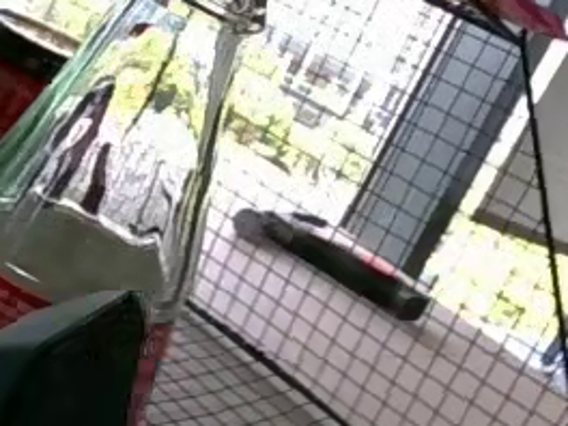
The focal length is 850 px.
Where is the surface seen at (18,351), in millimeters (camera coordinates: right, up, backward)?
(-22, -12, -74)

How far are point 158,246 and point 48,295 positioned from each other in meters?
0.024

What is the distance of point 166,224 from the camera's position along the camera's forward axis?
0.581 feet

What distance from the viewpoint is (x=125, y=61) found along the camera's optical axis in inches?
6.74

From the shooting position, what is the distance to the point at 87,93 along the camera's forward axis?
17.1 centimetres

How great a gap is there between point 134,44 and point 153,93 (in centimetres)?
1.0

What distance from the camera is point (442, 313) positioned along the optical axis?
72.4cm

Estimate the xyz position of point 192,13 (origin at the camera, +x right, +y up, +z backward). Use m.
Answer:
(-0.018, 0.039, -0.172)

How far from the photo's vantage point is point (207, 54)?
0.575ft

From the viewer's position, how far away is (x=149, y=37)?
171 millimetres

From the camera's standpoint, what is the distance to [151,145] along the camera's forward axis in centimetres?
17.3

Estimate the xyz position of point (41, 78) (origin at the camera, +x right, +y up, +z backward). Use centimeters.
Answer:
(-9.1, 5.1, -33.2)

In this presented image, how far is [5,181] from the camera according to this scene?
6.69 inches

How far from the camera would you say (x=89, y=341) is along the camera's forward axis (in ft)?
0.279
